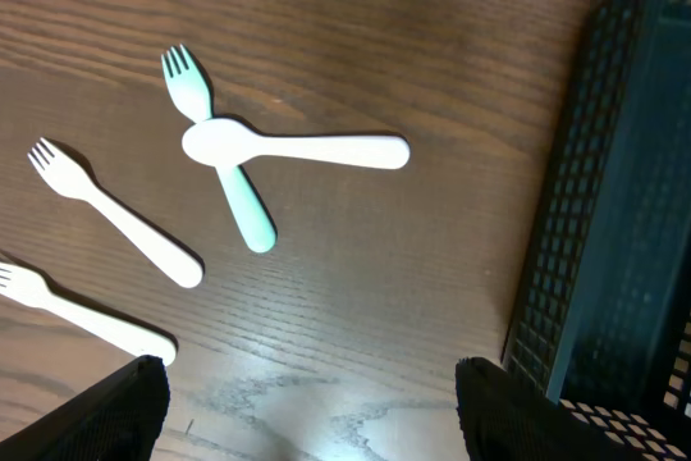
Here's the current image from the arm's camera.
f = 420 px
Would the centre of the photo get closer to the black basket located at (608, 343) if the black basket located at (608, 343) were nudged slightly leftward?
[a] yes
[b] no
[a] yes
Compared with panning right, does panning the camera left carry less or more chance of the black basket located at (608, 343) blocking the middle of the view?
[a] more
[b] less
[b] less
